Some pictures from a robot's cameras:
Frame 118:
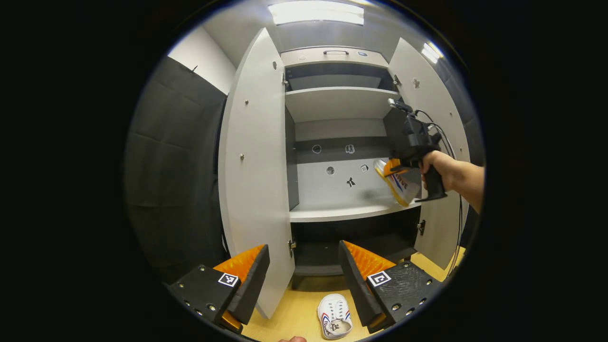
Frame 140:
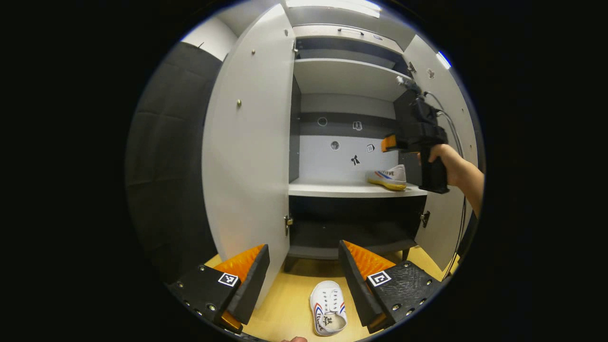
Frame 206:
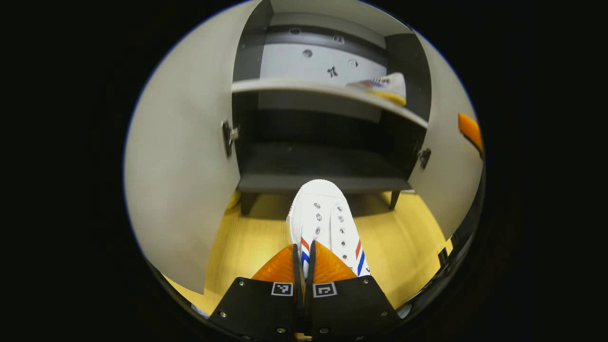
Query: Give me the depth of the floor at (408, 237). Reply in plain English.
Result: 11.7 inches, roughly.
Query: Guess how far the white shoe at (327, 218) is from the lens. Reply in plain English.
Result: Around 6.0 inches.
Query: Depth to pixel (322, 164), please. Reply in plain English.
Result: That's 14.5 inches.
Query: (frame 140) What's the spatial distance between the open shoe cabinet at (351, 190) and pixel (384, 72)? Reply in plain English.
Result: It comes to 19.5 inches.
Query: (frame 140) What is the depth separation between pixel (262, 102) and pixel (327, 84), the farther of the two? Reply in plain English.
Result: It's 13.2 inches deeper.
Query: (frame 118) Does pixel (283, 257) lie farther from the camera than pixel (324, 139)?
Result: no
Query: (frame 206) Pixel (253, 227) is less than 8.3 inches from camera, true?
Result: no
